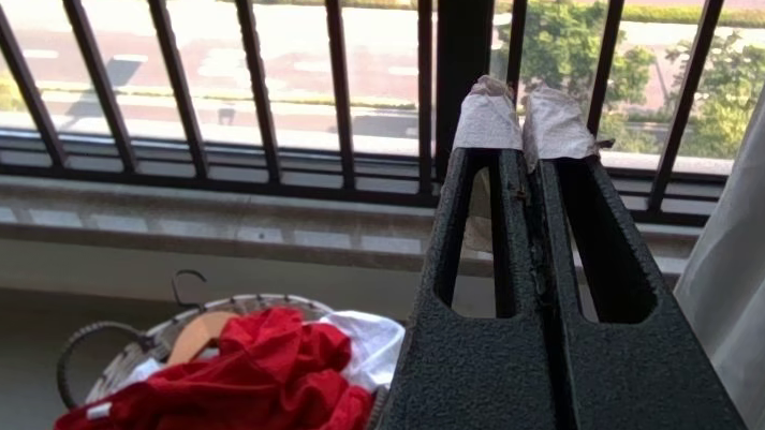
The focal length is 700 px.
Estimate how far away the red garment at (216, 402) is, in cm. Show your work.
Actual span ≈ 27.0 cm
Edge pixels: (103, 401), (370, 404)
Apparent span = √((370 − 103)² + (404 − 401)²) = 267 px
Depth = focal length × actual span ÷ apparent span = 700 × 27.0 ÷ 267 = 70.8 cm
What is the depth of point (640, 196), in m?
1.166
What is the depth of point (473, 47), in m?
0.782
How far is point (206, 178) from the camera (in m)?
1.225
